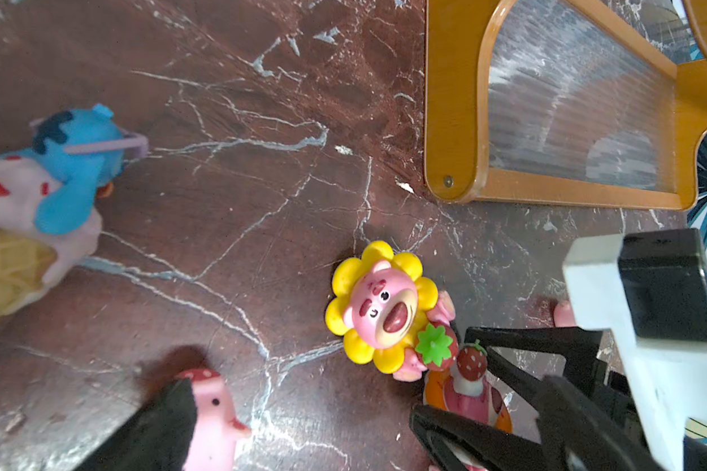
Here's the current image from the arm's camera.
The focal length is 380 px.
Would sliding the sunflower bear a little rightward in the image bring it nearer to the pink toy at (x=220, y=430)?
no

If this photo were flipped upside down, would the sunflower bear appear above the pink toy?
no

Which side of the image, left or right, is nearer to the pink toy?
left

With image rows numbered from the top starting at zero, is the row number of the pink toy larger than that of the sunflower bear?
yes

